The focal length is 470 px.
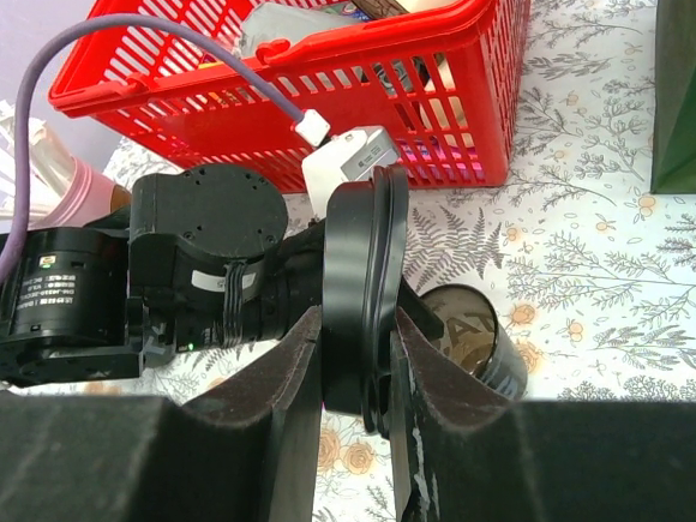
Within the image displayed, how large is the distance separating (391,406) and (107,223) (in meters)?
0.23

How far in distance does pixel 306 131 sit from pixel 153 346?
0.16 m

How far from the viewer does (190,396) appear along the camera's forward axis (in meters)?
0.55

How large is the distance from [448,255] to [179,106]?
0.29 m

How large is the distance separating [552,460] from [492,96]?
1.171ft

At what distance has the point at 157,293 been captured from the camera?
0.24 m

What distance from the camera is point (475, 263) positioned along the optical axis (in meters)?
0.46

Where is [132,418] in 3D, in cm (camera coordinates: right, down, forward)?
(-1.5, 1.1, 3.4)

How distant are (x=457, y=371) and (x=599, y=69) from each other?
506 mm

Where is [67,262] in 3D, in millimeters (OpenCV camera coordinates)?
(-143, 1, 242)

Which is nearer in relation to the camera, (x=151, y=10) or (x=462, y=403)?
(x=462, y=403)

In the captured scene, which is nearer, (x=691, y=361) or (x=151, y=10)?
(x=691, y=361)

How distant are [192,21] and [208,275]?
52.1 cm

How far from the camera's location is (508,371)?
33.5cm

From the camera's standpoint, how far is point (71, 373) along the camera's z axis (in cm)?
24.6

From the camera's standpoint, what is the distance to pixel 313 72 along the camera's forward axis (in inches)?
13.02

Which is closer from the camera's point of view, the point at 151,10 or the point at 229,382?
the point at 229,382

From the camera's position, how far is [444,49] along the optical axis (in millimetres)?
286

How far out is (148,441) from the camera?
0.111 ft

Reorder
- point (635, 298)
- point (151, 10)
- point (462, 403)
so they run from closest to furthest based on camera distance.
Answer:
point (462, 403) < point (635, 298) < point (151, 10)

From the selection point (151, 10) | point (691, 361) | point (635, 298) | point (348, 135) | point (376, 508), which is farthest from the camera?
point (151, 10)

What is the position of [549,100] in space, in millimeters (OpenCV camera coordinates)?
(214, -171, 491)

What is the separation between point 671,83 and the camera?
0.35m
